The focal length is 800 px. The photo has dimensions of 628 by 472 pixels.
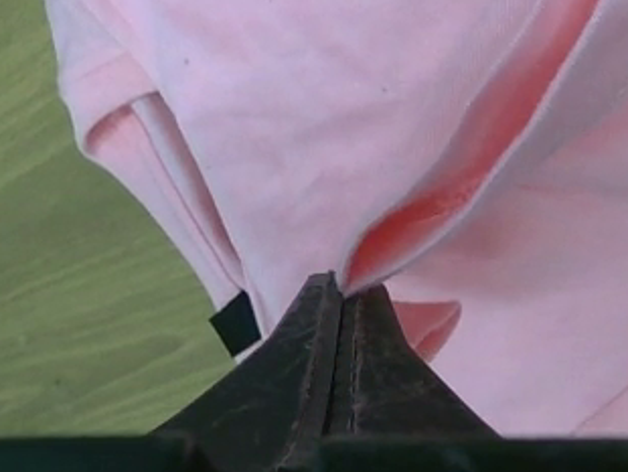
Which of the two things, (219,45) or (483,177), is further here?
(219,45)

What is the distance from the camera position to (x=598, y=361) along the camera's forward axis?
0.714 feet

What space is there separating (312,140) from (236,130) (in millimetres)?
24

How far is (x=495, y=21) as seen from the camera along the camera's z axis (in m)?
0.188

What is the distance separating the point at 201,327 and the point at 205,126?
0.290ft

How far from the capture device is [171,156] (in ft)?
0.832

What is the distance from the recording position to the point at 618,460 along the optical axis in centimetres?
3.3

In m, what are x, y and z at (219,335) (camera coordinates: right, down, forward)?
(-0.031, 0.033, 0.269)

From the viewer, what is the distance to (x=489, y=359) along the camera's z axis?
0.229 metres

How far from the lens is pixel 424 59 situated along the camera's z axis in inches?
7.83

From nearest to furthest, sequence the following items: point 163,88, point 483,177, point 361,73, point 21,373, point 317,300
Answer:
1. point 317,300
2. point 483,177
3. point 361,73
4. point 163,88
5. point 21,373

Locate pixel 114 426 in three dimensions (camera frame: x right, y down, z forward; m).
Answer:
(-0.080, 0.077, 0.331)

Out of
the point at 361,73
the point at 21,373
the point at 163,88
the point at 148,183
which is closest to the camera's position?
the point at 361,73

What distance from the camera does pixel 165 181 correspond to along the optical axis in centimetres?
26.1

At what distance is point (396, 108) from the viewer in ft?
0.670

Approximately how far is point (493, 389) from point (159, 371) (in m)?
0.135

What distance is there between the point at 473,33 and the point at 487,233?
0.053 metres

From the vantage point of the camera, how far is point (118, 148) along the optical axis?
10.49 inches

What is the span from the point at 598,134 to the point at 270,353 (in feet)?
0.391

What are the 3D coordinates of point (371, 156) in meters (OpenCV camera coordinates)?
(0.016, -0.021, 0.210)

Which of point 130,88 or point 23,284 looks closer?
point 130,88

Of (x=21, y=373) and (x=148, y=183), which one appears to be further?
(x=21, y=373)

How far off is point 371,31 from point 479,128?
0.201 feet
